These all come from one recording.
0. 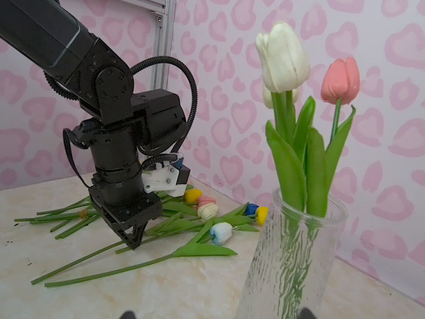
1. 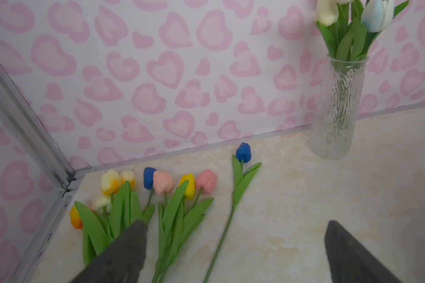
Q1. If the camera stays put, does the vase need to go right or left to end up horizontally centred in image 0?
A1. left

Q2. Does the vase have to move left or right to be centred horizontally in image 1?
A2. left

